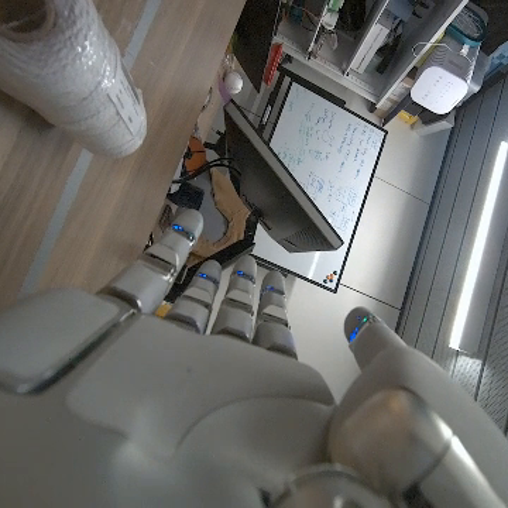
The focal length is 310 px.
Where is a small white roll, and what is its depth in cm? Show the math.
Position in the image: (40, 43)
Edges: (11, 94), (110, 37)
Apparent span = √((110 − 11)² + (94 − 37)²) = 114 px
Physical span ≈ 4.8 cm
Depth = focal length × physical span / apparent span = 310 × 4.8 / 114 = 13.1 cm
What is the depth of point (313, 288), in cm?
237.7
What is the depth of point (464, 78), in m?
1.819
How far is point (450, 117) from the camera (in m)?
2.319
